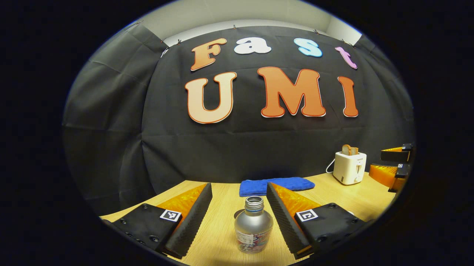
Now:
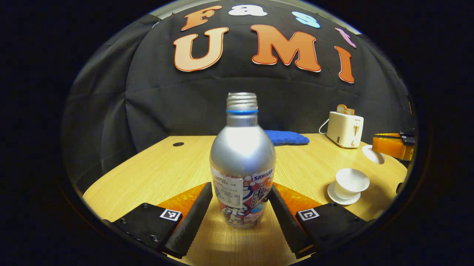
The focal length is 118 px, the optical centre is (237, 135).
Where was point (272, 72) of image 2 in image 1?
[280, 124]
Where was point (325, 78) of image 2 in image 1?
[330, 120]
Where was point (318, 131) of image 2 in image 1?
[325, 171]
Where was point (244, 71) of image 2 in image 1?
[254, 125]
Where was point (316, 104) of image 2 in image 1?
[322, 147]
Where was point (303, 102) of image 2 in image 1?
[310, 149]
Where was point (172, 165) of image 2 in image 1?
hidden
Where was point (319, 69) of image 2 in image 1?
[324, 113]
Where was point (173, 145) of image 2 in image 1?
hidden
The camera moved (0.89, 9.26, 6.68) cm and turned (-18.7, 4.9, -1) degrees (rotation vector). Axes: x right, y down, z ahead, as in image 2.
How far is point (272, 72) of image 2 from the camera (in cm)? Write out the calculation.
In image 1: (280, 124)
Lens distortion: too large to triangulate
Depth by eye ≈ 45.1 cm
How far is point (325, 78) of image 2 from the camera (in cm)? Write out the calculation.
In image 1: (330, 120)
Lens distortion: too large to triangulate
Depth by eye ≈ 46.1 cm
